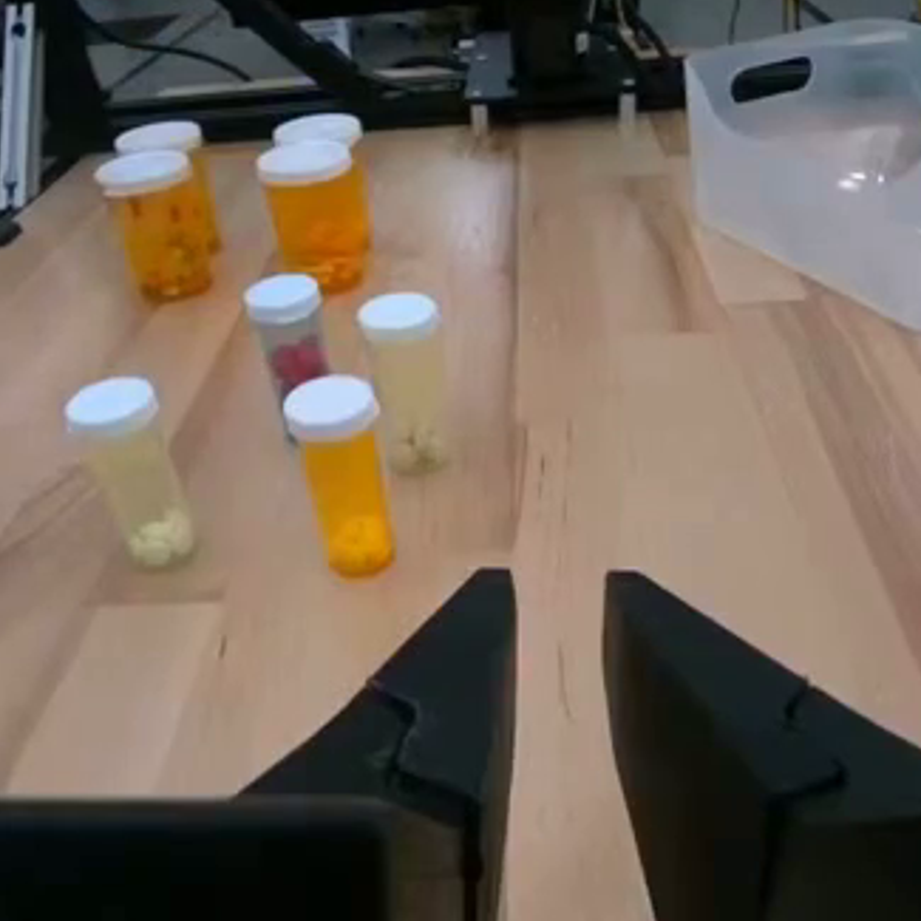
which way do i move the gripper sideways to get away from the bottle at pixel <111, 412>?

right

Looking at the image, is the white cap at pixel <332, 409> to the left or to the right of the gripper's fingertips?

left

